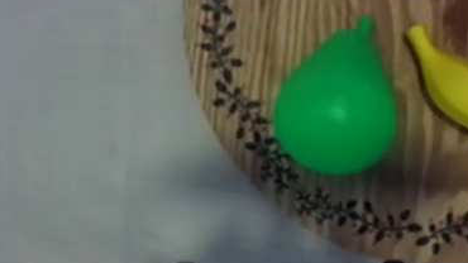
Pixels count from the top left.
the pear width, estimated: 6.7 centimeters
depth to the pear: 24.8 centimeters
